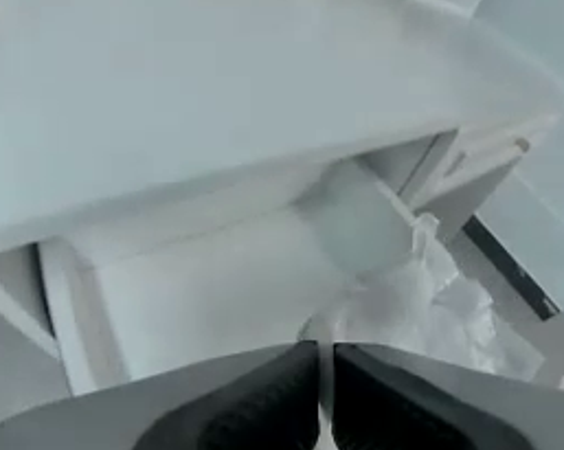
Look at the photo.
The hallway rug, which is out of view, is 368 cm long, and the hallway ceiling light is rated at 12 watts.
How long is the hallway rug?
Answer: 368 cm
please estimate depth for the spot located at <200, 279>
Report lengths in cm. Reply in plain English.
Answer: The spot located at <200, 279> appears at a camera distance of 33.9 centimeters.
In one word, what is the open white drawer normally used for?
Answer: Storage
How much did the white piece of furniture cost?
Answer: The photo can't tell us what the furniture cost.
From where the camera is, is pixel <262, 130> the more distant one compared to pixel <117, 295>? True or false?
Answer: False.
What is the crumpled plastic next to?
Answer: The crumpled plastic is next to the gripper's dark fingers.
